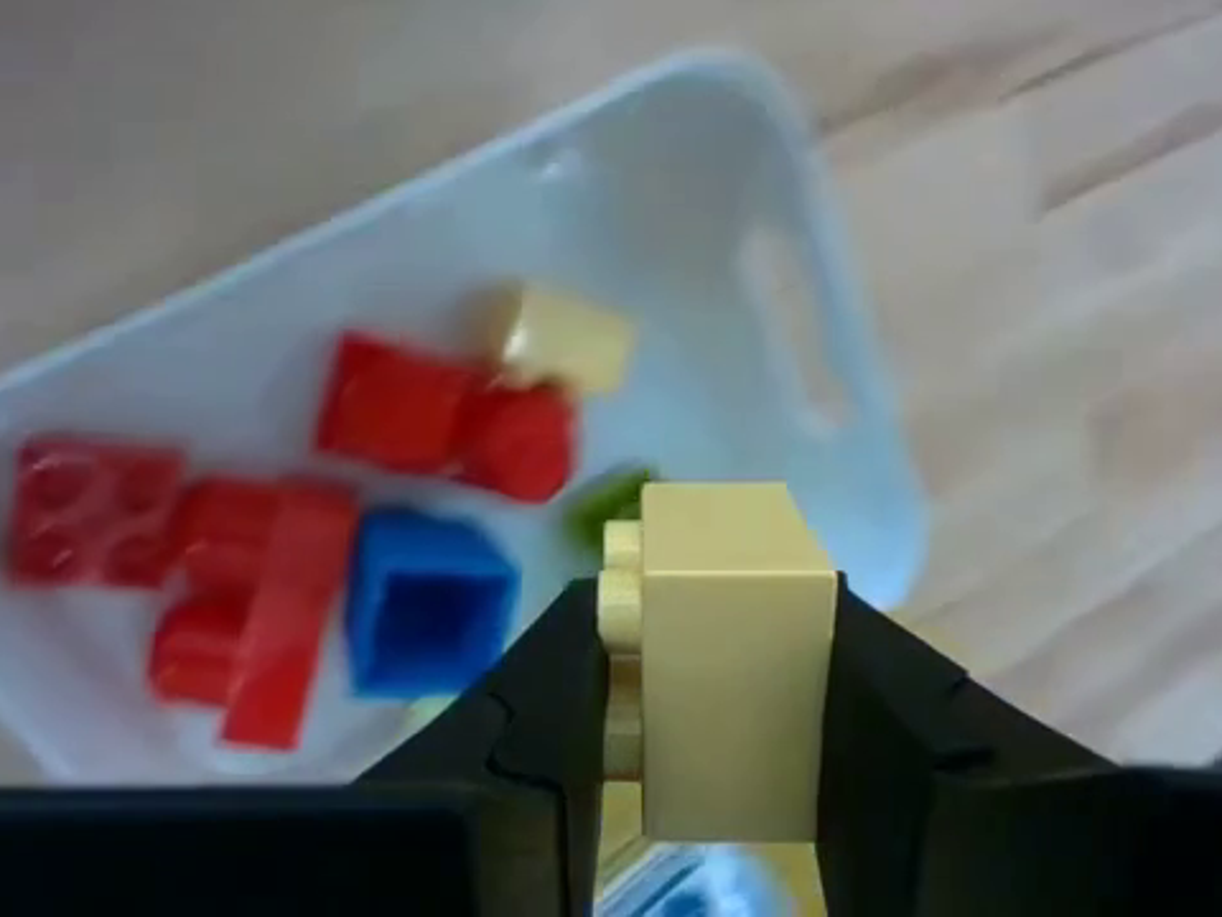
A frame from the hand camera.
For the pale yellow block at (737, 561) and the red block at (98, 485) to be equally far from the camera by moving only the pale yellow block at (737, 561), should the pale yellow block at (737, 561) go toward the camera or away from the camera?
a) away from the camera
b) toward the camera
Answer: a)
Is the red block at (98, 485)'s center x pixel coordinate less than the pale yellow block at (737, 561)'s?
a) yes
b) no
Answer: a)
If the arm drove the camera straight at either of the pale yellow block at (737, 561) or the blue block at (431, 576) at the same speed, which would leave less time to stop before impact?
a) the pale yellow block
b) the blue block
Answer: a)
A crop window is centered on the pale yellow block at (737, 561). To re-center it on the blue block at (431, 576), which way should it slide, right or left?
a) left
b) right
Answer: a)
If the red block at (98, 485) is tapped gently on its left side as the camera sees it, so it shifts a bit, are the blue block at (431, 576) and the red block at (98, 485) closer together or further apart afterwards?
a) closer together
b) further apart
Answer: a)
